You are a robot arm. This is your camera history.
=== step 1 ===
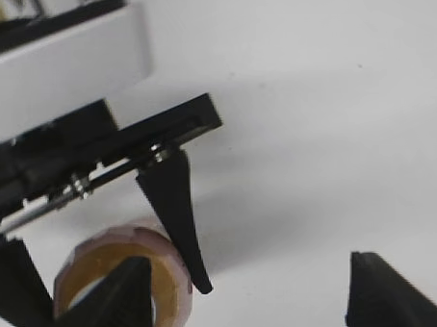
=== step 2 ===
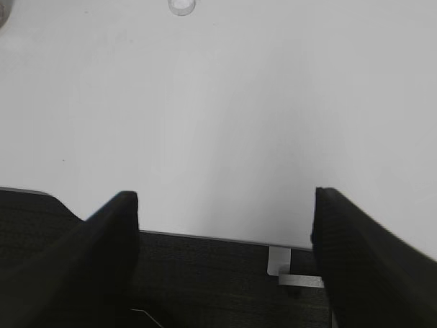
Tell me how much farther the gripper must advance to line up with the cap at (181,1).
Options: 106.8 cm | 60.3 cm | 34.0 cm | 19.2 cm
34.0 cm
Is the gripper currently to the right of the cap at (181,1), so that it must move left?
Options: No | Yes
Yes
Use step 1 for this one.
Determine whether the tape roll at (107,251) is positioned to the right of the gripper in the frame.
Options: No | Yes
No
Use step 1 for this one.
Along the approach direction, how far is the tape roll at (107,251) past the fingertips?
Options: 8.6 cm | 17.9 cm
8.6 cm
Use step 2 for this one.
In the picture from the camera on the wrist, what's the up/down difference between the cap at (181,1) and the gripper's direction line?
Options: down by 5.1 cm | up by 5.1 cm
up by 5.1 cm
